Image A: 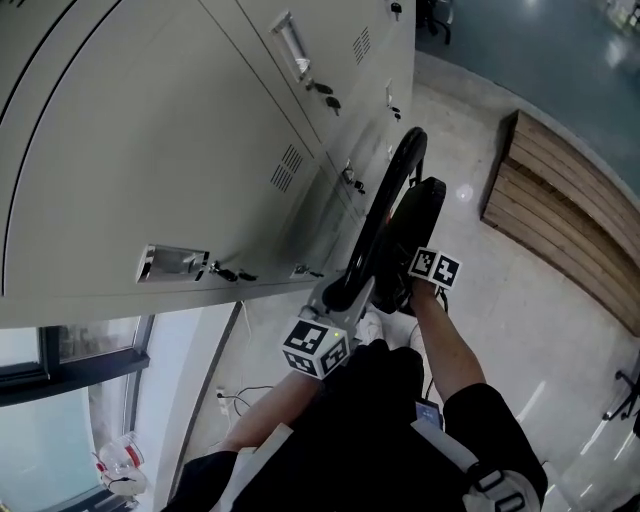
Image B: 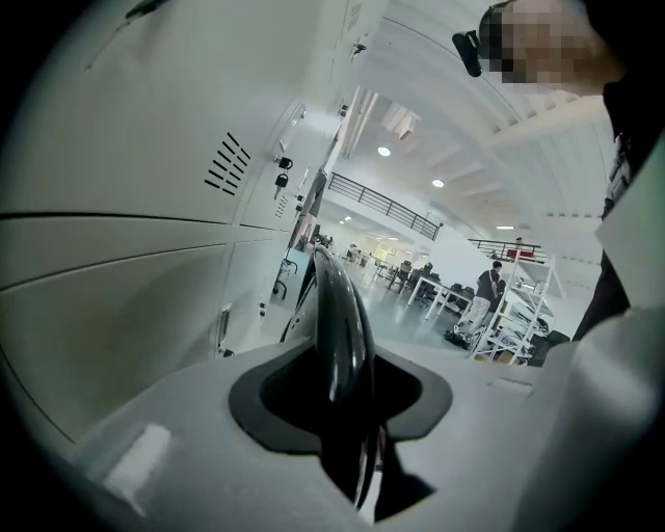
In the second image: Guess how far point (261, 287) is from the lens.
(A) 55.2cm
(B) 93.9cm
A
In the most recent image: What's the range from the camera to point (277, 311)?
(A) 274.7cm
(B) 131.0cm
B
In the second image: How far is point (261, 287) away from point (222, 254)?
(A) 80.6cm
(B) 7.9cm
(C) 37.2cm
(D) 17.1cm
C
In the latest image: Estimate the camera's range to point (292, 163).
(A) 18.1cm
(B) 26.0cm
B
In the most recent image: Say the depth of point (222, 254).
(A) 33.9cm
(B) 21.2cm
B
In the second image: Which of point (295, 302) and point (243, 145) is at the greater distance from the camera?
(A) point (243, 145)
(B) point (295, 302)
B
